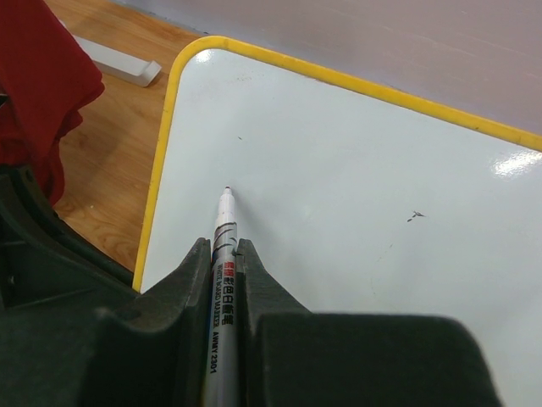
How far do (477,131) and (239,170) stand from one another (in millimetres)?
111

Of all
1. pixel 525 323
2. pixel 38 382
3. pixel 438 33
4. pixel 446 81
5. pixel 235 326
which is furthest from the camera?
pixel 446 81

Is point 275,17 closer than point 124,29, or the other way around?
point 275,17

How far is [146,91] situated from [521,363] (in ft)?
1.545

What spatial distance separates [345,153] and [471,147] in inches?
2.11

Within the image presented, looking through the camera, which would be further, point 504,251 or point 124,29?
point 124,29

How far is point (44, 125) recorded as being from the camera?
0.812 feet

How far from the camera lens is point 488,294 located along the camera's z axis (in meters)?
0.186

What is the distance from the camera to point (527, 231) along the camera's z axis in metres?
0.173

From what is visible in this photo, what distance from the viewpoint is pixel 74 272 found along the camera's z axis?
210 millimetres

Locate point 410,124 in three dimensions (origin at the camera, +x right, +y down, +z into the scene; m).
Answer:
(0.063, -0.036, 0.169)

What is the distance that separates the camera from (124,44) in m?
0.516

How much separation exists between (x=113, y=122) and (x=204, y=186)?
314mm

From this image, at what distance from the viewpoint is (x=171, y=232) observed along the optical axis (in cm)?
21.2

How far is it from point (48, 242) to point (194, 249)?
130 mm

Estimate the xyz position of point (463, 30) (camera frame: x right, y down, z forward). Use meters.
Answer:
(0.209, -0.189, 0.411)

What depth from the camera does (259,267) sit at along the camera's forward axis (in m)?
0.112

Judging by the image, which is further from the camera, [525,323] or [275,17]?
[275,17]

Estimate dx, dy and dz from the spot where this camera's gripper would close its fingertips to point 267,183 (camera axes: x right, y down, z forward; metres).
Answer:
(0.016, -0.029, 0.043)

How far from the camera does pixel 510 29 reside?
1.288ft

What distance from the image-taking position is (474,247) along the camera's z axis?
181mm

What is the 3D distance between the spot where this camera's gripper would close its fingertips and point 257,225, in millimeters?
53

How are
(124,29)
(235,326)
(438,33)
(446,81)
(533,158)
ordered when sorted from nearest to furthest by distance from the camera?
(235,326) → (533,158) → (438,33) → (446,81) → (124,29)

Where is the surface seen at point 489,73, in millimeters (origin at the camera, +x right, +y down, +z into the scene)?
(250, -149, 435)

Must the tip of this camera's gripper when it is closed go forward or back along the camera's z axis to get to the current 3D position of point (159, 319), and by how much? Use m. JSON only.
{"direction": "back", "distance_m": 0.078}

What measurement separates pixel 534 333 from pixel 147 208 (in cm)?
21.2

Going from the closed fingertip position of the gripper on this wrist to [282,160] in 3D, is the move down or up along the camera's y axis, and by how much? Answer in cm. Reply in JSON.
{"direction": "up", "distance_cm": 4.0}
